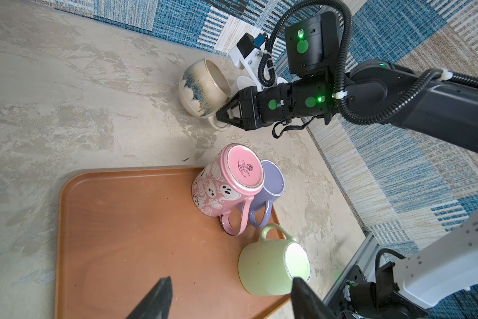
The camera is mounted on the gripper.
**Is the pale green mug at x=273, y=260 less than 37 centimeters from where the fingers end?**
Yes.

**With respect to the gripper, is the orange tray at x=137, y=235 located on the left or on the right?**
From what I can see, left.

**how much do we shift the wrist sideways to center the fingers on the tall pink ghost-printed mug at x=228, y=182**
0.2 centimeters to the left, more or less.

